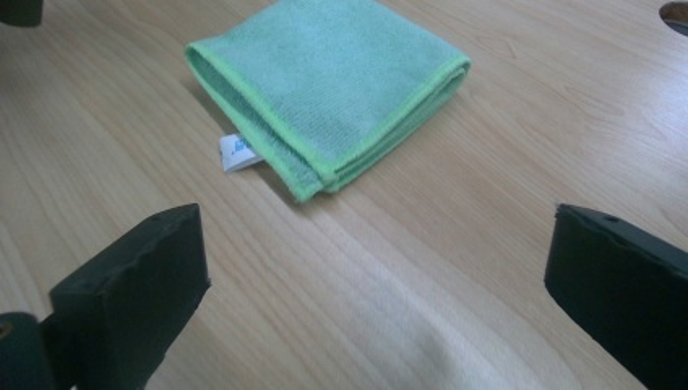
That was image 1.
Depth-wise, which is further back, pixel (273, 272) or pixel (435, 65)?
pixel (435, 65)
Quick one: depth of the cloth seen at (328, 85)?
19.2 cm
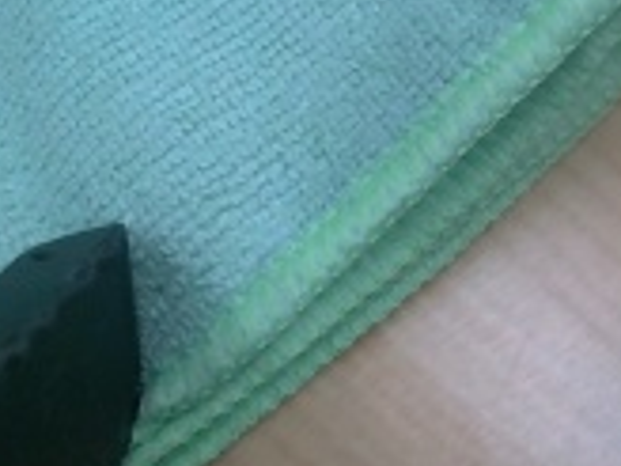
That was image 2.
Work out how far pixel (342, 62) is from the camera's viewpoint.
9.3 cm
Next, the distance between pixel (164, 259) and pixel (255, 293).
1.2 cm
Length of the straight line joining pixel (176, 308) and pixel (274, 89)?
2.7 cm
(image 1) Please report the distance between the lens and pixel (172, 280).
7.2 cm
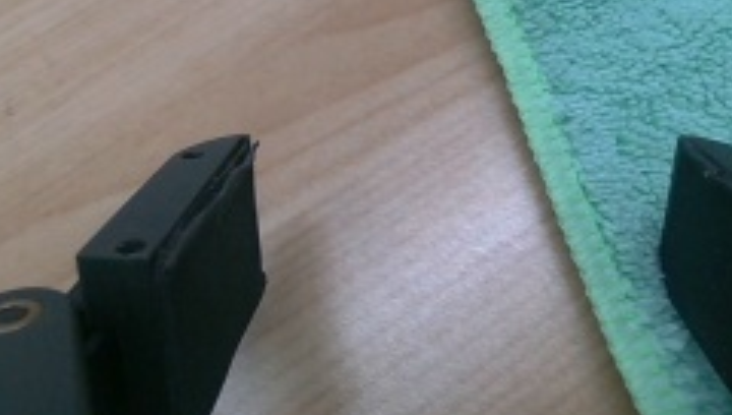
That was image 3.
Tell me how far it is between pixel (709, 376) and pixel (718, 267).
1.7 cm
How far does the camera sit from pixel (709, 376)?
8.6 cm
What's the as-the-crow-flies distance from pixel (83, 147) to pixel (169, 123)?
1.7 cm
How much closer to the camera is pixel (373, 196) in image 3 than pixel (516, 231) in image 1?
5.6 cm
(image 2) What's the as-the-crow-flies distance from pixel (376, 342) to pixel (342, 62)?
3.6 cm
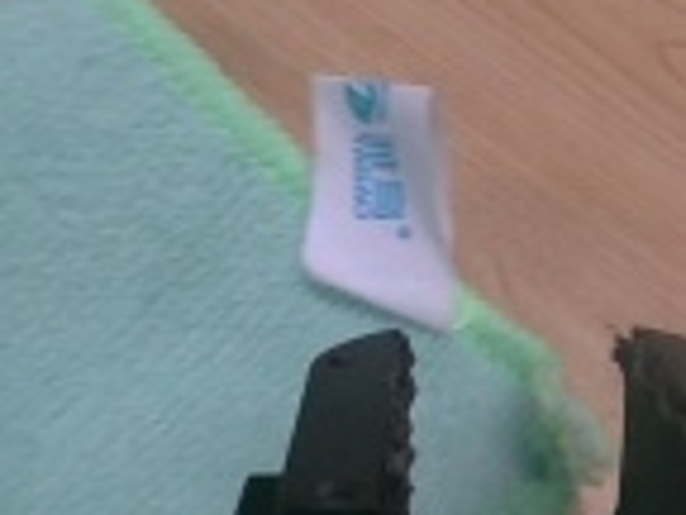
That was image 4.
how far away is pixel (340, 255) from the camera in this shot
15.0 cm
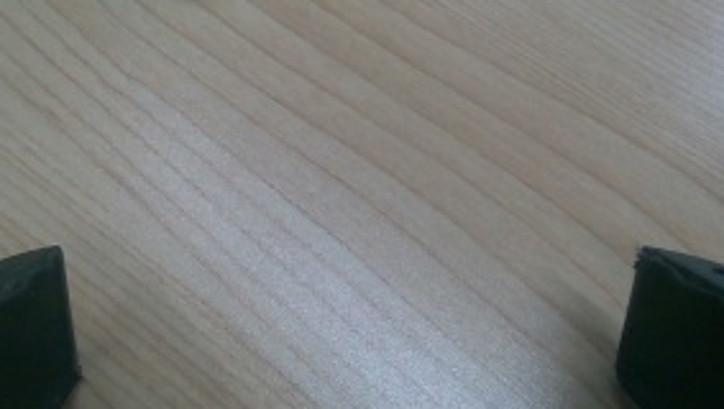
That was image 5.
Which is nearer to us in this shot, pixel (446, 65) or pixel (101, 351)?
pixel (101, 351)
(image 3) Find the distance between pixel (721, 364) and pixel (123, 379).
7.1 cm
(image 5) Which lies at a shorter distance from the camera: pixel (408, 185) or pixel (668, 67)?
pixel (408, 185)
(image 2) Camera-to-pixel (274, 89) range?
9.5 cm
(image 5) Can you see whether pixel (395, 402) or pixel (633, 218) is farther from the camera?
pixel (633, 218)
